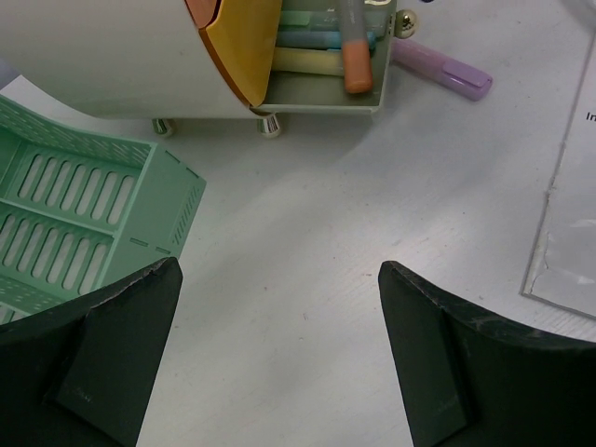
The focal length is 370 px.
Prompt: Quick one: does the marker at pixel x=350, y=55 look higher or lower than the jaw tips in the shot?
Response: higher

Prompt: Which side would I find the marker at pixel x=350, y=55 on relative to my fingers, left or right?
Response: right

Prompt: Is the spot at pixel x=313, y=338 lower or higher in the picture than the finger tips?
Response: lower

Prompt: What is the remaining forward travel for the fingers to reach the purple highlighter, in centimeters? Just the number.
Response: 23.8

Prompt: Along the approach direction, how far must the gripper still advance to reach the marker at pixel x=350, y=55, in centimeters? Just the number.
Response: 23.5

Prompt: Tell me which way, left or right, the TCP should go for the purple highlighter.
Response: right

